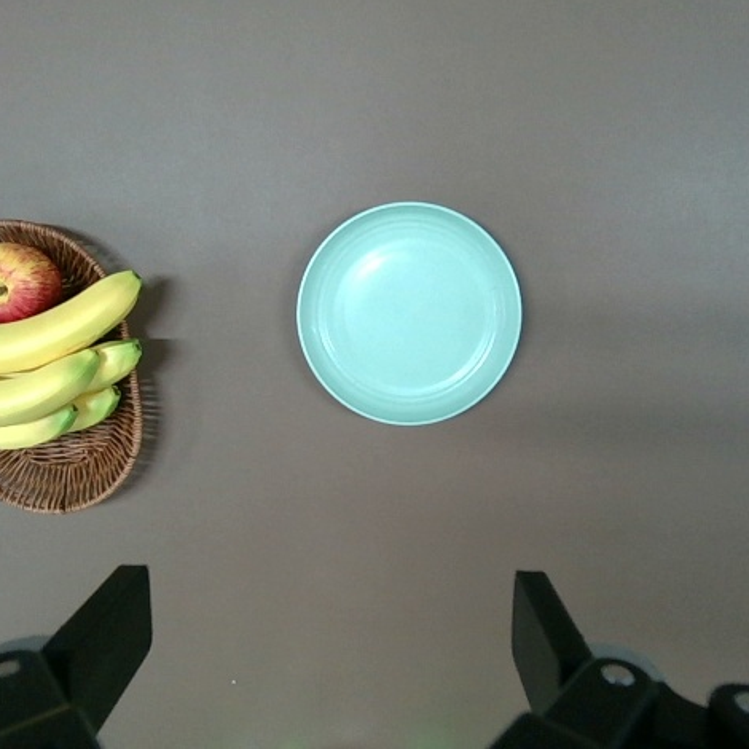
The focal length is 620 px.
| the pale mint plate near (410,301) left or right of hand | Right |
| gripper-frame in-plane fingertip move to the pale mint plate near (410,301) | Right 45 millimeters, up 92 millimeters |
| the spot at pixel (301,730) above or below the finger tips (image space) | Below |
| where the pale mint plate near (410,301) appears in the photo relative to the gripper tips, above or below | Above |
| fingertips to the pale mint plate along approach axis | 410 millimeters |
